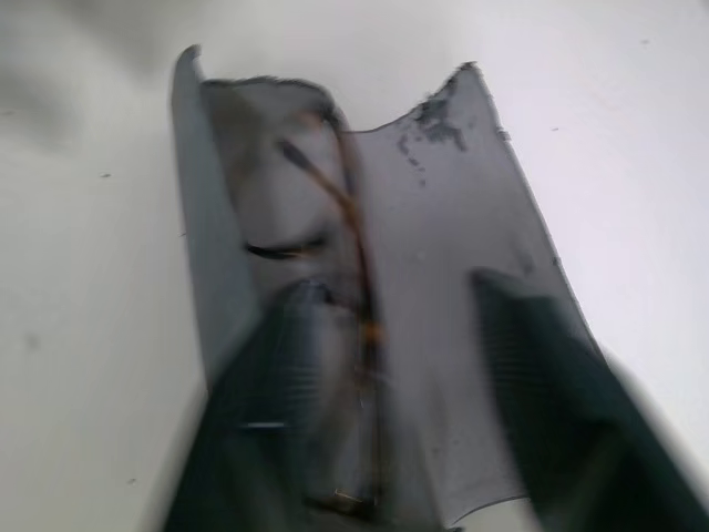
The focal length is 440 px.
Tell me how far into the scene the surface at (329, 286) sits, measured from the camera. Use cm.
approximately 12.0 centimeters
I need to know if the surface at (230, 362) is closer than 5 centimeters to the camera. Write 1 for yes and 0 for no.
0
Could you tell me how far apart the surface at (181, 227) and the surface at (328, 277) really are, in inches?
approximately 2.0 inches
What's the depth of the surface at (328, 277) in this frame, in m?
approximately 0.122 meters
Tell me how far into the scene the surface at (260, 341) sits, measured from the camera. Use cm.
approximately 7.3 centimeters
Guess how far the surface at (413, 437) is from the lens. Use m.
approximately 0.108 meters
